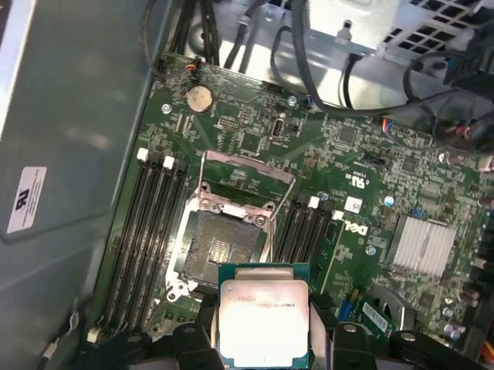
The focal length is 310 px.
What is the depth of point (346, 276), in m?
0.258
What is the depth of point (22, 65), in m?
0.099
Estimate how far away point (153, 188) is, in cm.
24.6
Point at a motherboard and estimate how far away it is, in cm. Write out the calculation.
Pixel: (387, 220)
Edges: (122, 190), (471, 282)
Span in the image = sqrt((471 - 122)^2 + (282 - 190)^2) = 361 px
True span: about 30.6 cm
Distance from the camera = focal length * true span / span in the image = 310 * 30.6 / 361 = 26.3 cm
